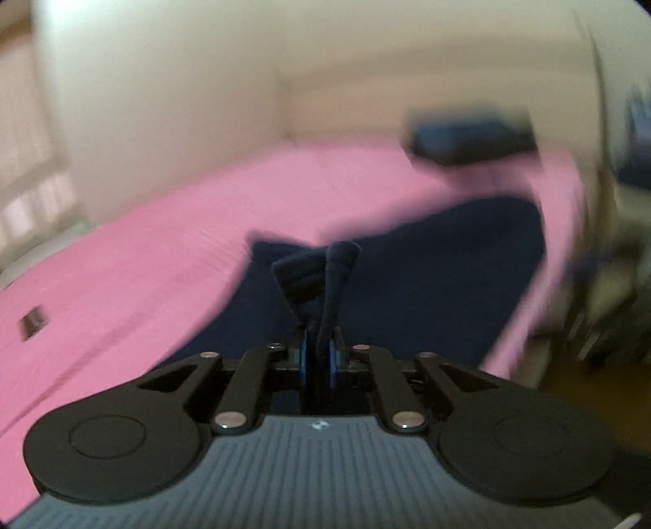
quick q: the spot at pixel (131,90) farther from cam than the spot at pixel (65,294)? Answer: yep
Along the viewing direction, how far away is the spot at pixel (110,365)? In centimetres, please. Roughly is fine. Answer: About 32 centimeters from the camera.
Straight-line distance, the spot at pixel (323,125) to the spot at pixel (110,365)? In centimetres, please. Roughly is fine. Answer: roughly 148 centimeters
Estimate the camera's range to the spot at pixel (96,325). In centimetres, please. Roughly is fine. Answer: Maybe 41 centimeters.
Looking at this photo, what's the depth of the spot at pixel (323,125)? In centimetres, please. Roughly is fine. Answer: The spot at pixel (323,125) sits about 149 centimeters away.
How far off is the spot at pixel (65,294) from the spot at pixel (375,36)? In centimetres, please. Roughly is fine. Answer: It's about 140 centimeters.
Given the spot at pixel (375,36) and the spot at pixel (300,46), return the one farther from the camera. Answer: I think the spot at pixel (300,46).
